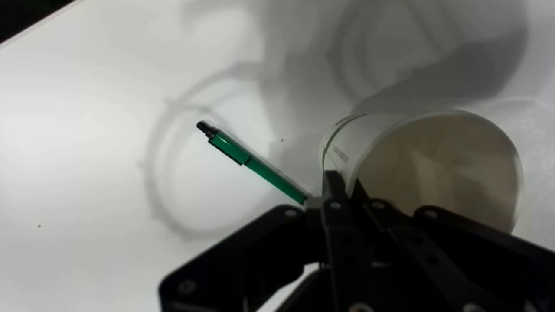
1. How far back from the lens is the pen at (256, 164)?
That's 0.292 m.
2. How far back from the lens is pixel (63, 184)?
That's 0.289 m.
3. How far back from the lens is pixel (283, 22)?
That's 0.252 m.
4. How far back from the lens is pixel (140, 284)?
That's 0.335 m.
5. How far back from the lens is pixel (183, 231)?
That's 0.317 m.
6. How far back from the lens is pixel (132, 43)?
That's 0.249 m.
